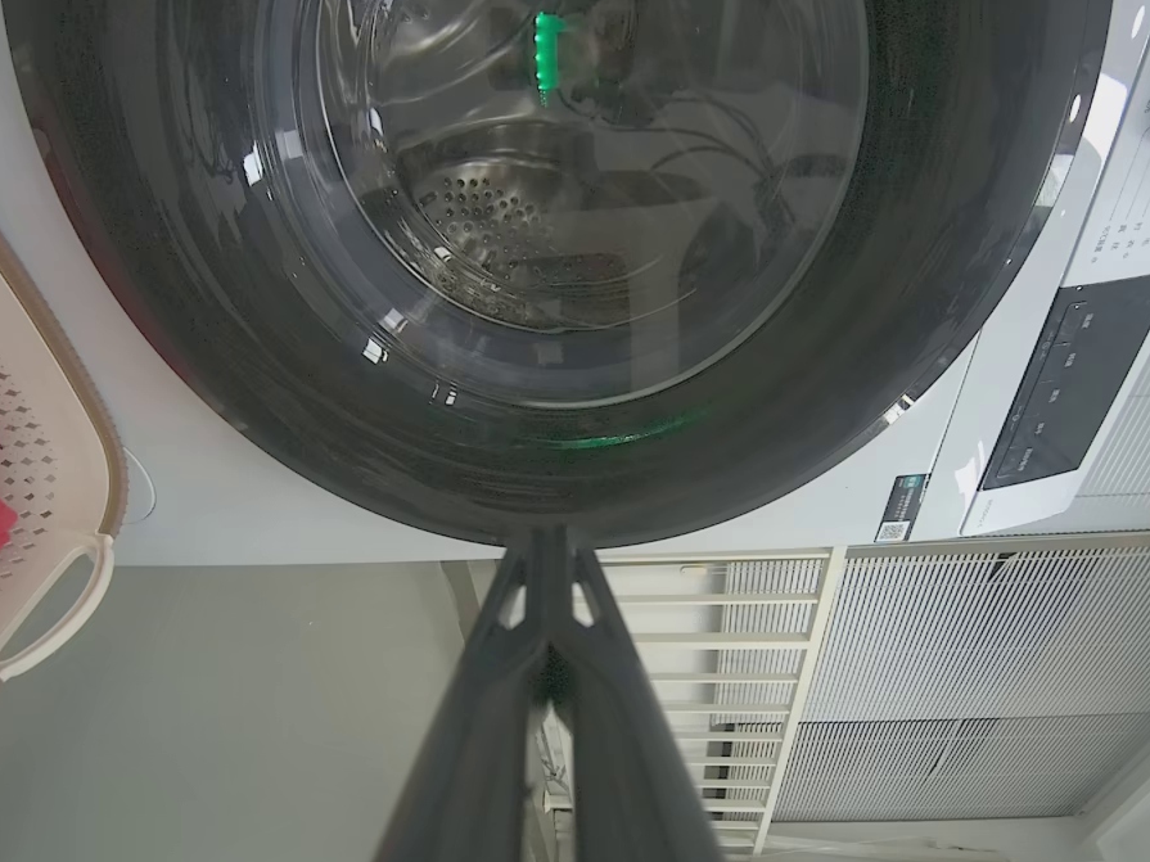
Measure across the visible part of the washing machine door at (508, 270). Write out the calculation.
Physical size: about 47.7 cm
Edges: (99, 270), (1015, 270)
Size in pixels = 1015 - 99 = 916 px
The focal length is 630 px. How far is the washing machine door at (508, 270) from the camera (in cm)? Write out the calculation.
Distance = focal length * physical size / size in pixels = 630 * 47.7 / 916 = 32.8 cm
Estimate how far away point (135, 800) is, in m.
0.604
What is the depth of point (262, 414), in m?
0.384
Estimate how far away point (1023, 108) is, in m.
0.266
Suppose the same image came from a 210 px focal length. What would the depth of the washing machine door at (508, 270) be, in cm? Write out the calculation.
Distance = focal length * physical size / size in pixels = 210 * 47.7 / 916 = 10.9 cm
